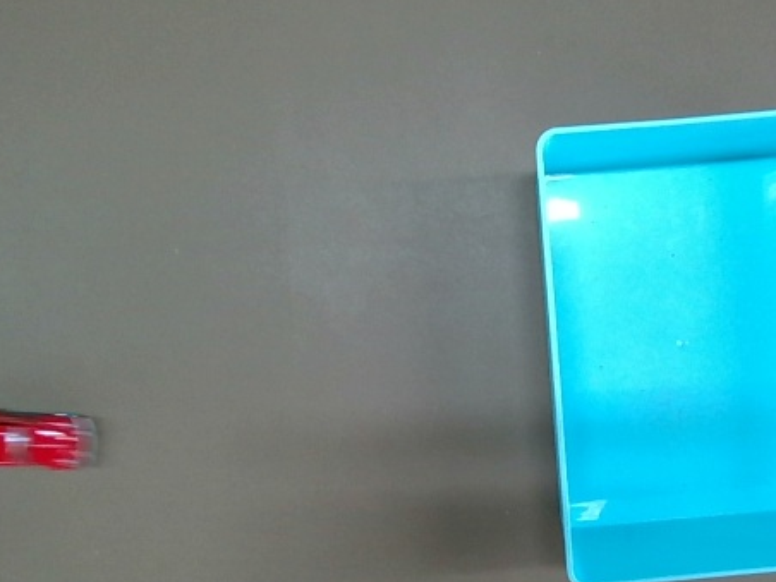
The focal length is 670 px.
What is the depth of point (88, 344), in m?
0.550
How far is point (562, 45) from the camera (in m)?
0.526
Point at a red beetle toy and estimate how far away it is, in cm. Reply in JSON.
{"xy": [21, 442], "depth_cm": 53.4}
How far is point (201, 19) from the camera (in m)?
0.523
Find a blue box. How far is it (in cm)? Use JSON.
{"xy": [727, 550], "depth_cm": 50.3}
